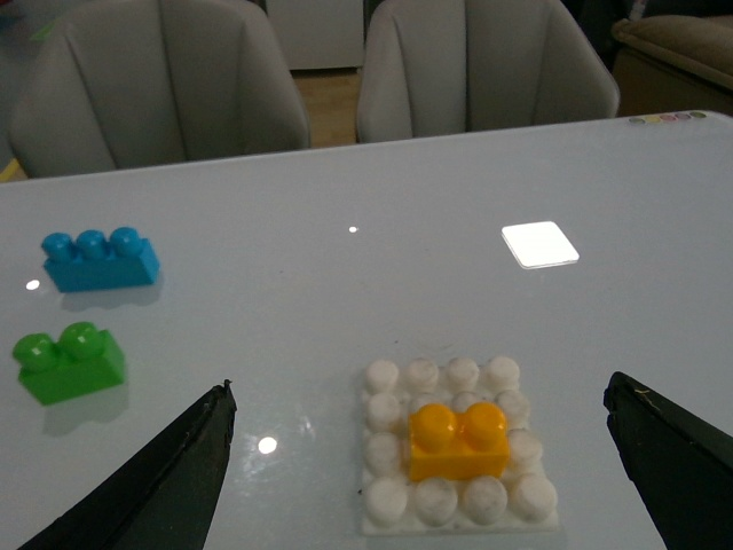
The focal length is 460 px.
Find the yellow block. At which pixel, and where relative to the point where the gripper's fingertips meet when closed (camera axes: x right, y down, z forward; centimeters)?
(458, 441), offset (4.9, 8.0, 18.9)

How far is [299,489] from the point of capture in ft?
1.058

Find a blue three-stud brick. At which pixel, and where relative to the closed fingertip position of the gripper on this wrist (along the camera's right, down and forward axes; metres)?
(96, 260), offset (-0.274, -0.042, 0.344)

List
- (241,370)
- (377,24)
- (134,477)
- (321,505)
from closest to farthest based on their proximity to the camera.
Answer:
(134,477), (321,505), (241,370), (377,24)

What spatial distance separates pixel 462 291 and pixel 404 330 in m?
0.081

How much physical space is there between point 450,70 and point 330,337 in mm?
654

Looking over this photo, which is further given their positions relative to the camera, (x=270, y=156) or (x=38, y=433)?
(x=270, y=156)

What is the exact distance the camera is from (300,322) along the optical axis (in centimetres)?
44.3

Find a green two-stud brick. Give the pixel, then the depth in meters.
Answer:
(69, 363), 0.355 meters

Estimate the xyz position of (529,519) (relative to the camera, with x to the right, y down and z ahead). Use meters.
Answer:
(0.102, 0.149, 0.284)

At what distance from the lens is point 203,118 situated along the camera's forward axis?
820 millimetres

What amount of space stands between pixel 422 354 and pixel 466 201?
0.882 feet

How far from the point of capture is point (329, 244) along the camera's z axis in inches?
21.06

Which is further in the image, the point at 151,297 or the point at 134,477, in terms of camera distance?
the point at 151,297

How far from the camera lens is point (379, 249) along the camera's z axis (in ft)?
1.724

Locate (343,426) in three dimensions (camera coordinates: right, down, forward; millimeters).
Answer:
(-19, 113, 358)

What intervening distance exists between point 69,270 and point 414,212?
38.6 centimetres

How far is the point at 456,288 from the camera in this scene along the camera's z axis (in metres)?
0.473

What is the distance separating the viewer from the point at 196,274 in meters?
0.496

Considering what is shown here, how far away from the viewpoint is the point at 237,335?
43.2 cm
